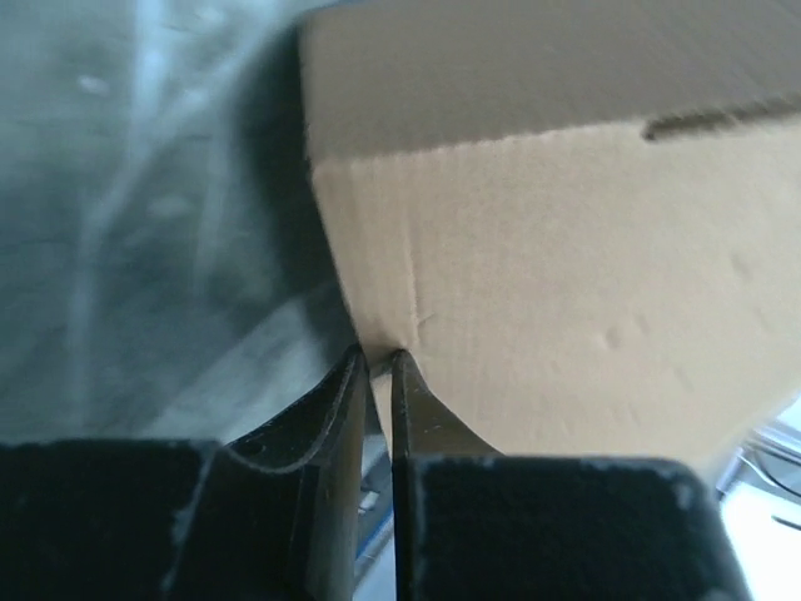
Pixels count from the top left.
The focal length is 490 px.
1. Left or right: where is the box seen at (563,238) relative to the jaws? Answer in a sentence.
Aligning the TCP with the box seen at (563,238) requires a shift to the right.
